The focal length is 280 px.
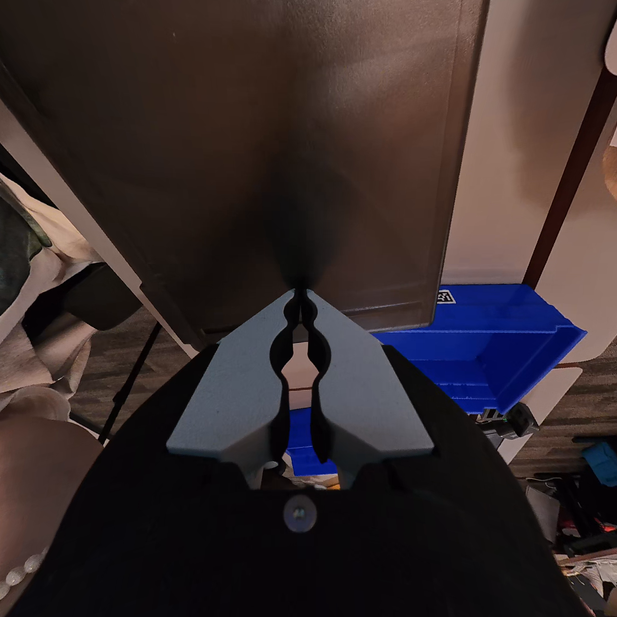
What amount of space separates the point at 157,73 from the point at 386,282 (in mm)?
124

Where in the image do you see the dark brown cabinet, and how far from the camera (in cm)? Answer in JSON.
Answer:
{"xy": [254, 124], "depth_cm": 10.2}

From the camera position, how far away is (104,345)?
1733 mm

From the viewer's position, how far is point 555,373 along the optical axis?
582mm

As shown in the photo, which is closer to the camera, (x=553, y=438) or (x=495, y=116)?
(x=495, y=116)

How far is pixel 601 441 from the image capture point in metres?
2.411

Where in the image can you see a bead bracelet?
(16, 576)

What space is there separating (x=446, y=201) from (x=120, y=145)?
130 millimetres

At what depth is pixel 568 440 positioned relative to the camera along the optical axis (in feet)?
8.169

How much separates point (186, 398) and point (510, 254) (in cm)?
44.2

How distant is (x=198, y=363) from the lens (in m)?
0.085

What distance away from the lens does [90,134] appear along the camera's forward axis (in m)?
0.103

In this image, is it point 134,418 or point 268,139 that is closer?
point 134,418

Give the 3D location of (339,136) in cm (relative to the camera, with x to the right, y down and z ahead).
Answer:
(1.1, -6.2, 10.5)

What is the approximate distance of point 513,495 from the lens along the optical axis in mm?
56

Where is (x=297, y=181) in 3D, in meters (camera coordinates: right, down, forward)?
(-0.005, -0.050, 0.115)

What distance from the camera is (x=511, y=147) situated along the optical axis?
0.983ft

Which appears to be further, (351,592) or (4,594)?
(4,594)

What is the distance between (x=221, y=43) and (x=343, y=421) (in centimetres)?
11.5
